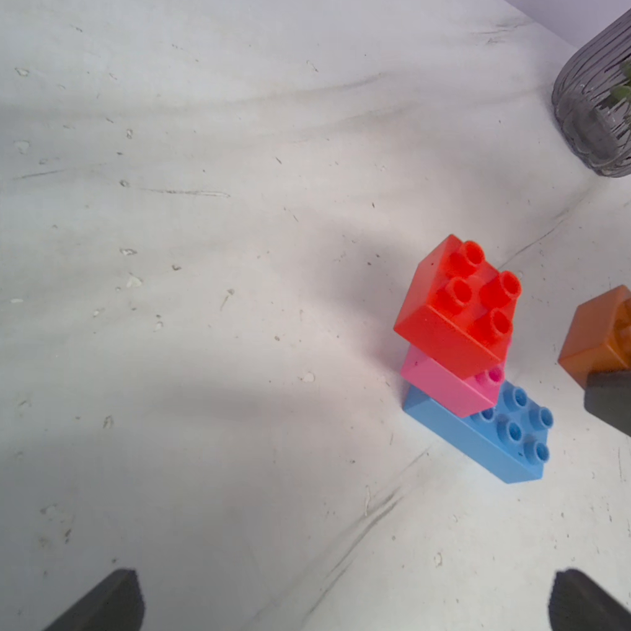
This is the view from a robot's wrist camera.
If the image is given a quarter turn counterclockwise, would the pink square plastic brick seen at x=467, y=397 end up below or above the orange brick seen at x=607, y=343?
A: above B: below
B

Should a gripper that must stay clear of the orange brick seen at x=607, y=343 avoid moving left from the pink square plastic brick seen at x=467, y=397, as seen by the camera?
A: yes B: no
B

